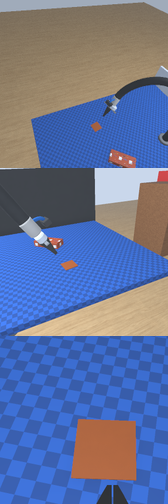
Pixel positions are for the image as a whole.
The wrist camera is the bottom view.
Would a 7 cm advance of the TCP along its approach vector fall short of the tile at [104, 450]? (Y/N)
Y
Relative to the gripper, how far over to the left or right is the tile at [104, 450]?
Approximately 0.8 cm to the left.
